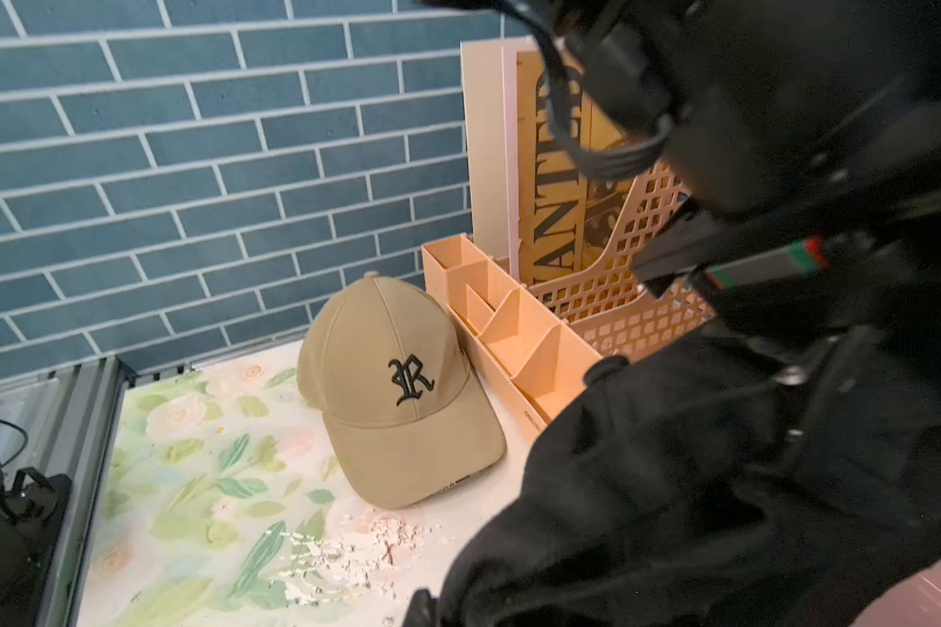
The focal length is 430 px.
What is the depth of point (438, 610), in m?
0.08
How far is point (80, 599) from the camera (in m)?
0.35
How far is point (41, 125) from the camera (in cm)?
44.9
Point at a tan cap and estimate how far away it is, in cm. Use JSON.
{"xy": [385, 373], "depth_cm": 42.2}
